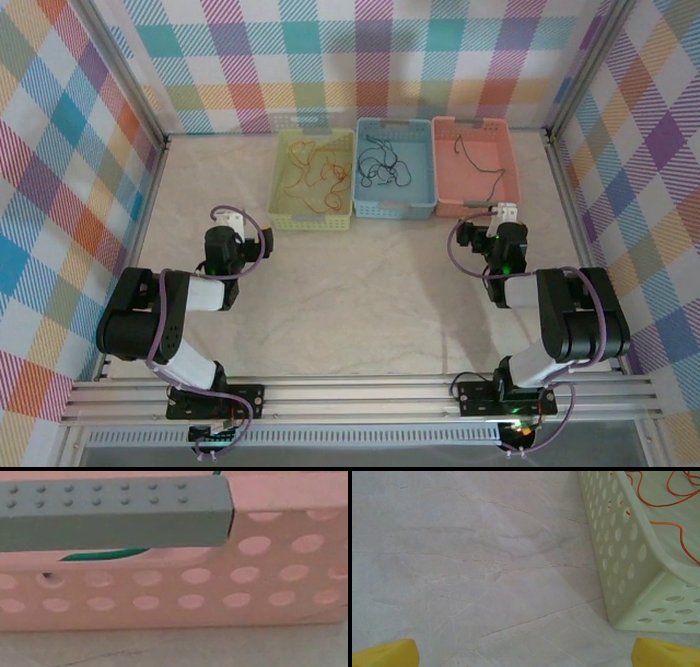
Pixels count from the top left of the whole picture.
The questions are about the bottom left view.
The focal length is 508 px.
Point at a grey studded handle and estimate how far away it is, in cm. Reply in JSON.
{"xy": [56, 512], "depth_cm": 11.1}
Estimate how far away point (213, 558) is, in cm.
14.0
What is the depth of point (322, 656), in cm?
17.3
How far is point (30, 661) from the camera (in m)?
0.18
